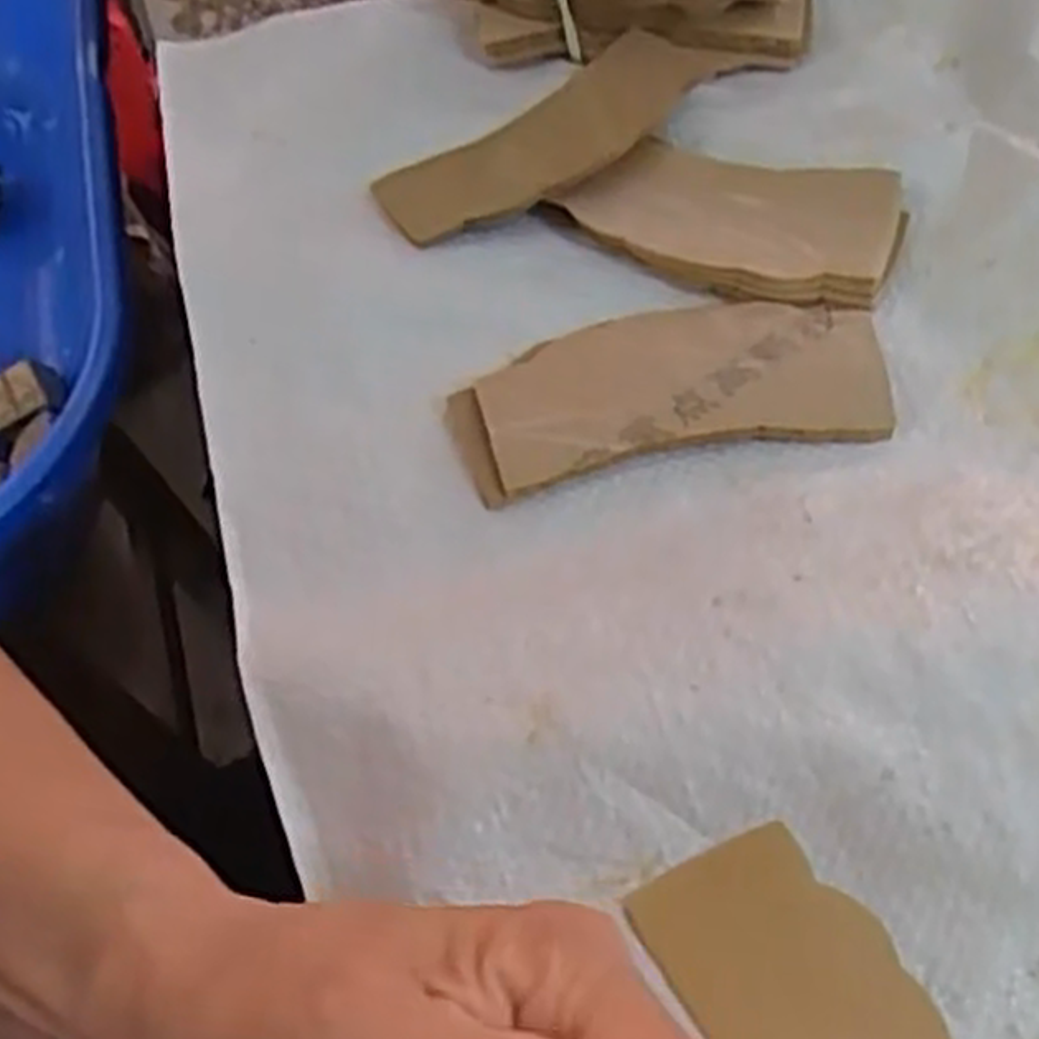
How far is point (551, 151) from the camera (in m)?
0.392
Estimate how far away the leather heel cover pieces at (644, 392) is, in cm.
35.1
